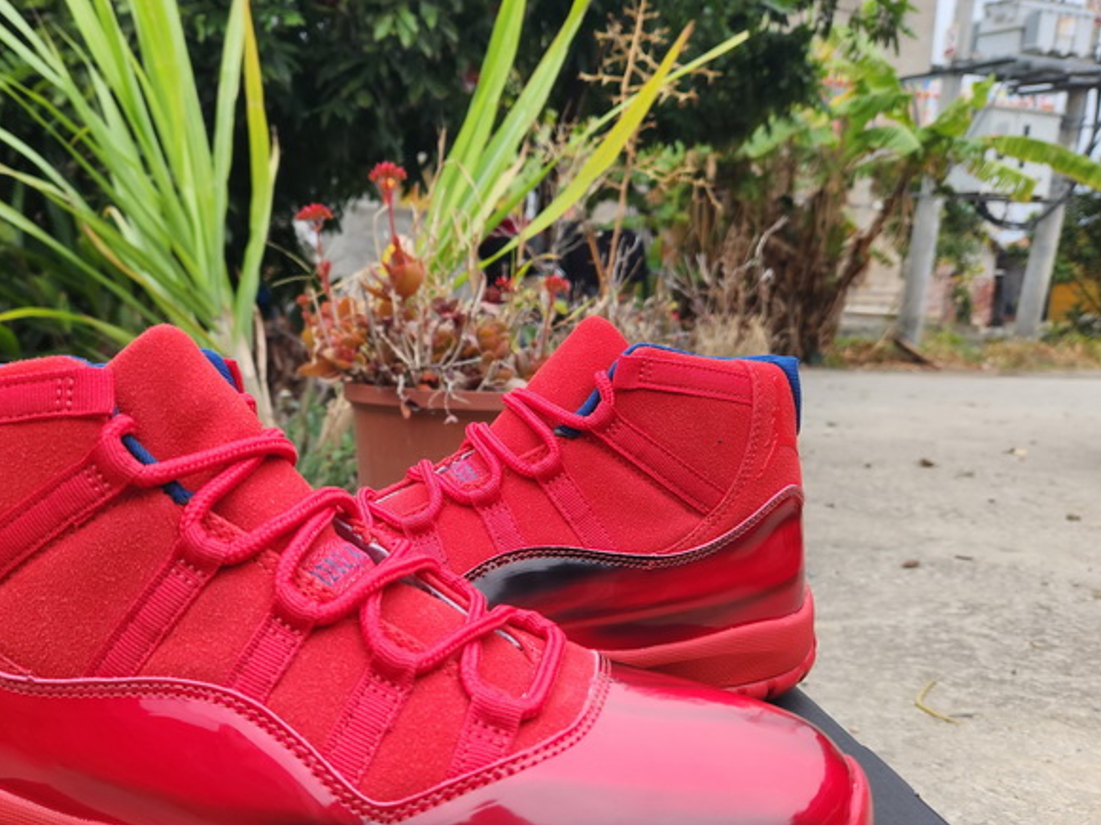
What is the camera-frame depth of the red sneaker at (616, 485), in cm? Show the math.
Edge pixels: (362, 493), (802, 493)
Actual size parallel to the image plane ~ 20.7 cm
Apparent size = 802 - 362 = 440 px
Focal length ~ 980 px
Distance from the camera = focal length * actual size / apparent size = 980 * 20.7 / 440 = 46.1 cm
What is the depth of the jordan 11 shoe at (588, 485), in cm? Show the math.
Edge pixels: (358, 493), (803, 493)
Actual size parallel to the image plane ~ 20.9 cm
Apparent size = 803 - 358 = 445 px
Distance from the camera = focal length * actual size / apparent size = 980 * 20.9 / 445 = 46.0 cm
